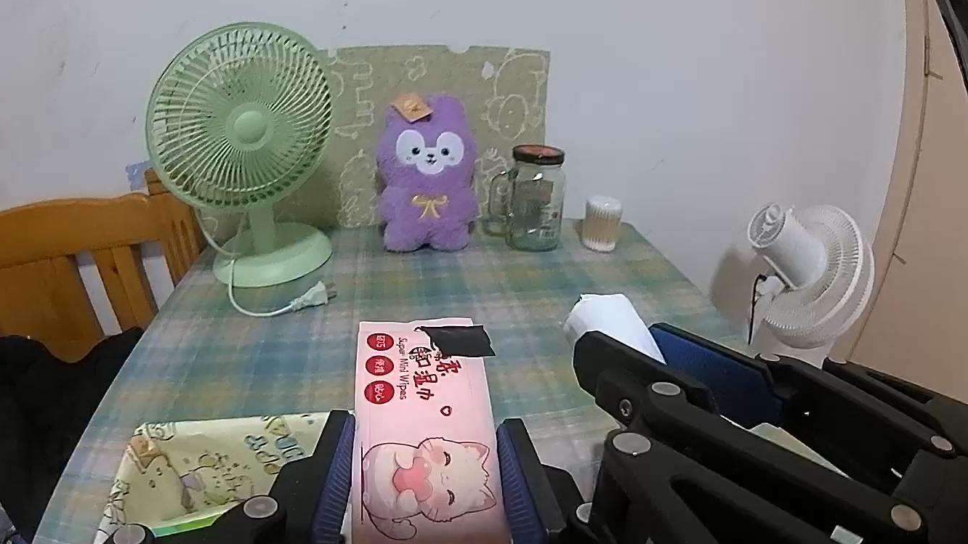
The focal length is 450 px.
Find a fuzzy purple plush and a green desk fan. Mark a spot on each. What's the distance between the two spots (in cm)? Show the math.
Fuzzy purple plush: at (427, 156), depth ≈ 57.3 cm
Green desk fan: at (242, 107), depth ≈ 39.7 cm
Difference in the image plane ≈ 19.0 cm
Depth difference = 57.3 - 39.7 = 17.6 cm
Total distance = √(difference in the image plane² + depth difference²) = √(19.0² + 17.6²) = 25.9 cm
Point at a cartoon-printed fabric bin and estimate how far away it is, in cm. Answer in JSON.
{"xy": [185, 468], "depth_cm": 22.9}
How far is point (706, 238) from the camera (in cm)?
76.4
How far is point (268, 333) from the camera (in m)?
0.46
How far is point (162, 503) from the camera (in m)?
0.21
